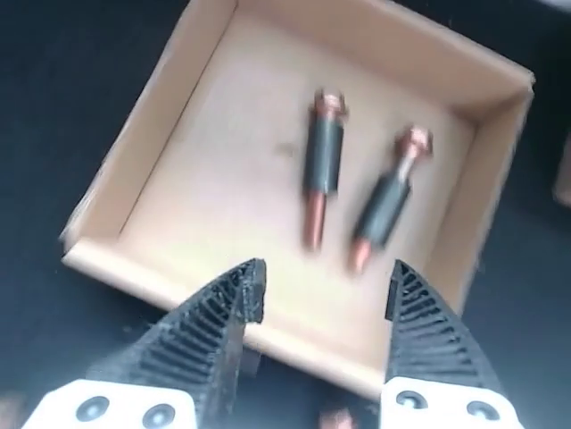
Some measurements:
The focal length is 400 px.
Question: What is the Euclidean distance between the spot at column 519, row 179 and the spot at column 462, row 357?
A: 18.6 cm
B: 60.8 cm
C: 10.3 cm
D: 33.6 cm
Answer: A

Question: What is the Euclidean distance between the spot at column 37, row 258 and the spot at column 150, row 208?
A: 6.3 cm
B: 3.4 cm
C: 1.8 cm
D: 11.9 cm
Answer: A

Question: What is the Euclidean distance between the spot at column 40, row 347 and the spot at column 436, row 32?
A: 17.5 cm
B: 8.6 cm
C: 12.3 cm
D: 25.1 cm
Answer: D

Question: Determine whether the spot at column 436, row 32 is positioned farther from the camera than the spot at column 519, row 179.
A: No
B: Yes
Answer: A

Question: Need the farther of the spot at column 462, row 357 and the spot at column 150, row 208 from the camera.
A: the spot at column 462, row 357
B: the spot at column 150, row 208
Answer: B

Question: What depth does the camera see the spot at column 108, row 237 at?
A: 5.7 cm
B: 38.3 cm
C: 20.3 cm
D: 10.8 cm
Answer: C

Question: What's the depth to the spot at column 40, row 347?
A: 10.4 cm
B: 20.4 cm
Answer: B

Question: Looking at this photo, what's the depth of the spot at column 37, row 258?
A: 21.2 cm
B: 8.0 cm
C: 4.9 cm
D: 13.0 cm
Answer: A

